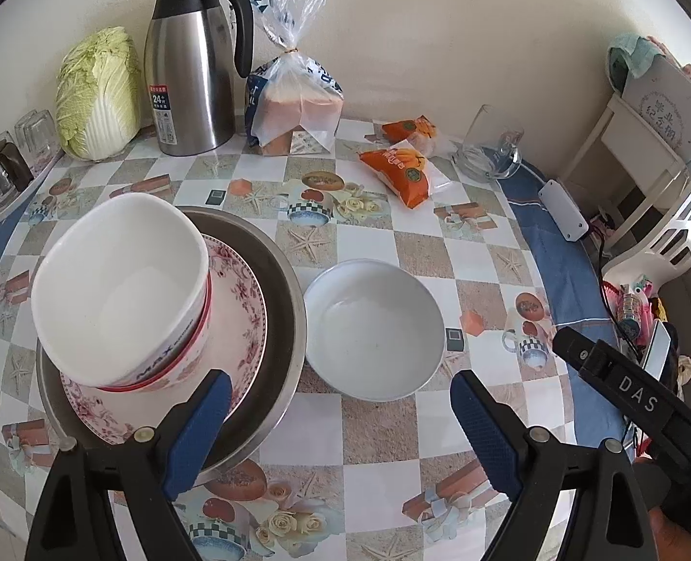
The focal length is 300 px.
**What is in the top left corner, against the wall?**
A napa cabbage

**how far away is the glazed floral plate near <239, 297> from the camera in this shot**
The camera is separated from the glazed floral plate near <239, 297> by 221 millimeters.

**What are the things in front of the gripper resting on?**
They are on a table with a checkered, patterned tablecloth.

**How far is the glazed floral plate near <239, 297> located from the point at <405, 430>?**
The vector from the glazed floral plate near <239, 297> to the point at <405, 430> has a length of 177 millimeters.

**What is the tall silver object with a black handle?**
A metal thermos jug

